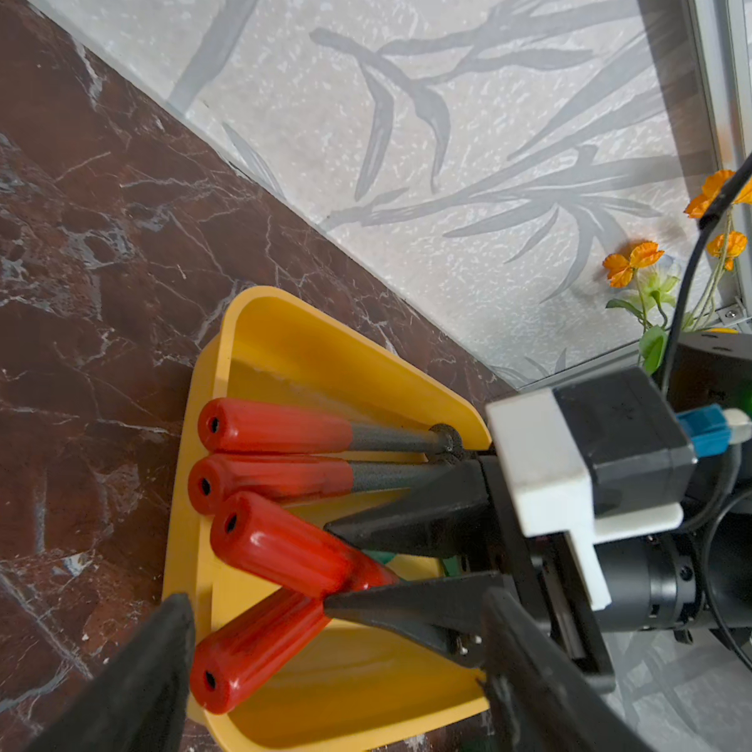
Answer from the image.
Input: Please state whether the red grip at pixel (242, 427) is down or up from the shallow yellow plastic storage box at pixel (363, 690) in the image frame.
1: up 2: down
Output: 1
Input: With the red grip as the goal, is the required motion of the shallow yellow plastic storage box at pixel (363, 690) to the left or to the right in the image?
1: left 2: right
Output: 1
Input: In the camera image, which side of the red handle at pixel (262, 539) is the gripper on: left or right?
1: right 2: left
Output: 1
Input: As seen in the frame, should the red handle be carried up or down to reach the shallow yellow plastic storage box at pixel (363, 690)?
1: up 2: down
Output: 2
Input: If the gripper moves 0.04 meters forward, will its fingertips overshoot the red grip?
1: No 2: Yes
Output: 1
Input: The red handle stays put while the shallow yellow plastic storage box at pixel (363, 690) is moved to it. Is that move closer to the camera or farther from the camera?
1: closer 2: farther
Output: 1
